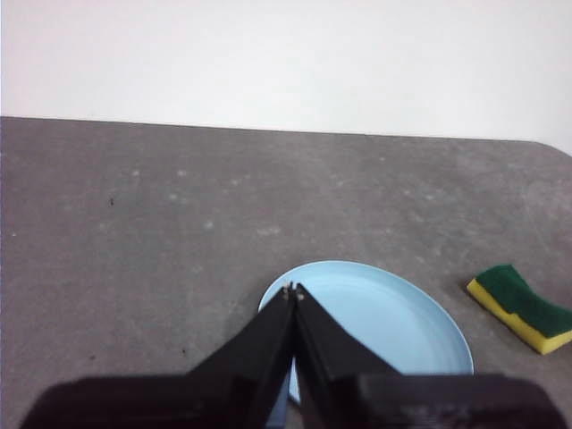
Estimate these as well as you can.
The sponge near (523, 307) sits 0.443 m from the camera.
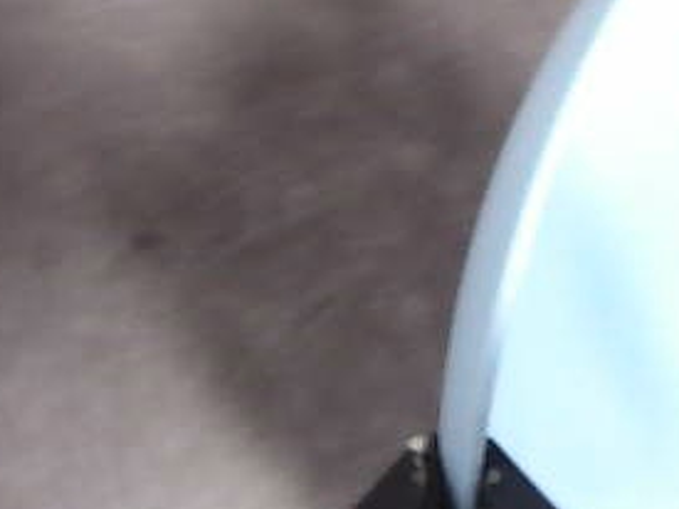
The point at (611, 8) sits 0.128 m from the camera.
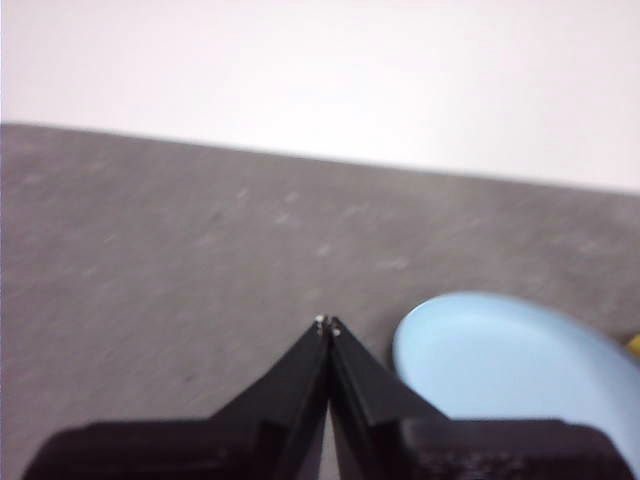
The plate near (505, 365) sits 0.358 m from the camera.
